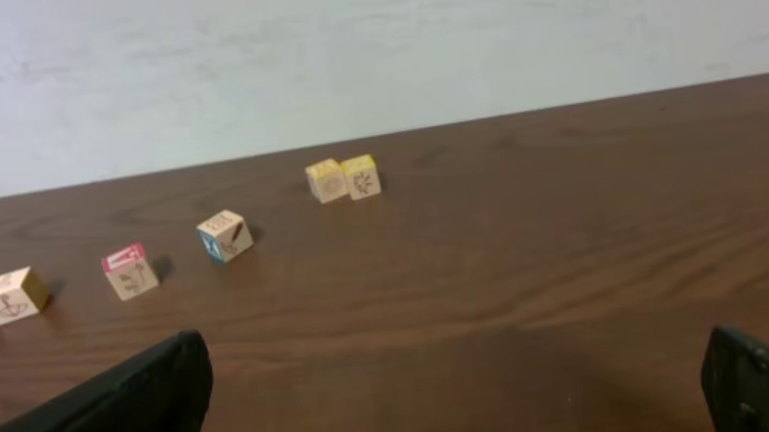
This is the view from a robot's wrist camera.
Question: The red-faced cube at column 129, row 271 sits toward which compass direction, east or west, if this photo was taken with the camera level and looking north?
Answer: west

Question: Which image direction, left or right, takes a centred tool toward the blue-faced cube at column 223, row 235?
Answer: left

